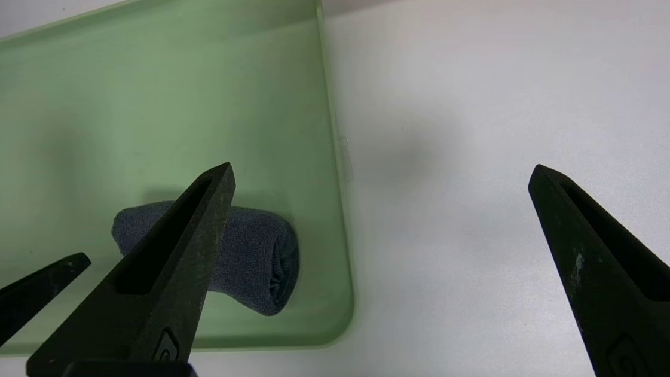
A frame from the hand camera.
Query: If you measured from the camera, would point (597,224) or point (521,284) be closer?
Result: Point (597,224).
Query: I'd like the distance from the camera to point (556,250).
Result: 9.9cm.
Query: Which is closest to the camera between point (21,188) and point (498,61)?
Result: Point (498,61).
Query: What's the distance from my viewpoint to point (623,290)?
Result: 7.2cm.
Query: If you measured straight from point (21,188) to point (521,284) with a ruler, what would you get?
Result: 41.4cm.
Query: What is the distance between the camera and point (141,173)?
Result: 31.4cm.
